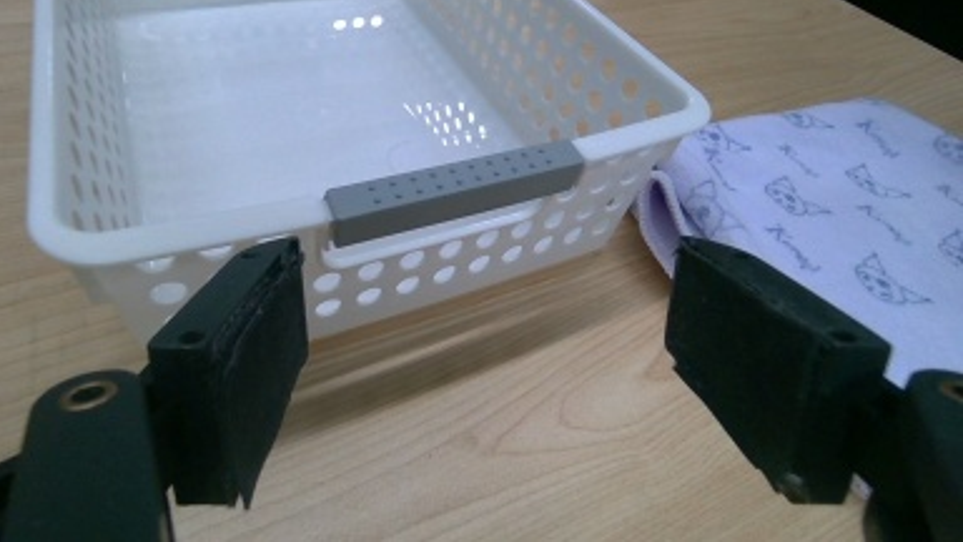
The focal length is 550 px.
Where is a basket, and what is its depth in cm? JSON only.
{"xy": [374, 96], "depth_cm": 31.1}
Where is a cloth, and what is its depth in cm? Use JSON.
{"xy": [821, 184], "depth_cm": 26.9}
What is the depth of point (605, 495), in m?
0.179
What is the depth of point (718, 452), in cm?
19.3
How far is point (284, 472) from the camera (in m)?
0.173
